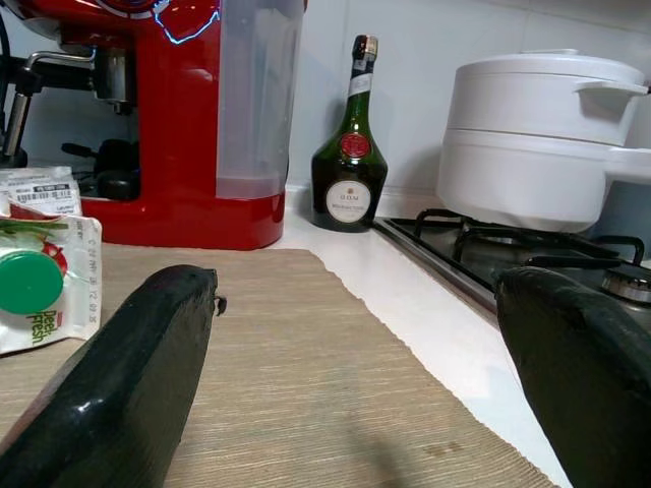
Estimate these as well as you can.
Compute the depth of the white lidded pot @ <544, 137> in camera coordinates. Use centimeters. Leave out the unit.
41.7

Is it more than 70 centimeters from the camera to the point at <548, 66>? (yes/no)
no

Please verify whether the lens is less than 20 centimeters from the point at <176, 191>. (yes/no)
no

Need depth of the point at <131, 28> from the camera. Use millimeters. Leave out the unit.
337

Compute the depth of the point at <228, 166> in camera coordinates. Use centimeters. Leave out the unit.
38.1

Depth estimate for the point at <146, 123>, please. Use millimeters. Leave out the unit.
360

